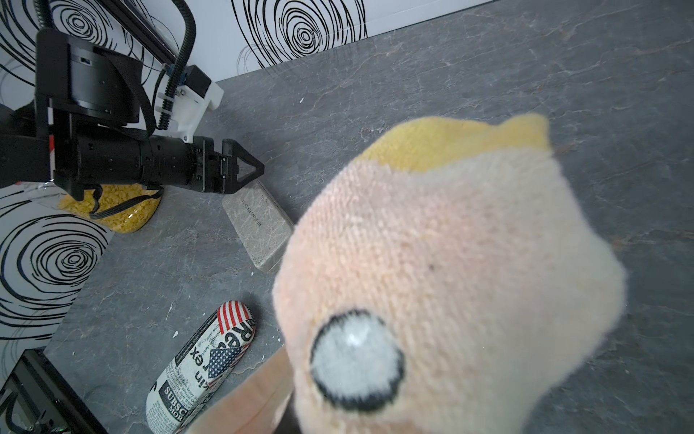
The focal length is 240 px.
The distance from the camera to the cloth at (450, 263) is 5.2 cm.
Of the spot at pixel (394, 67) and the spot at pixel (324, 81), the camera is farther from the spot at pixel (324, 81).
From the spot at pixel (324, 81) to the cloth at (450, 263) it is 50.4 cm.
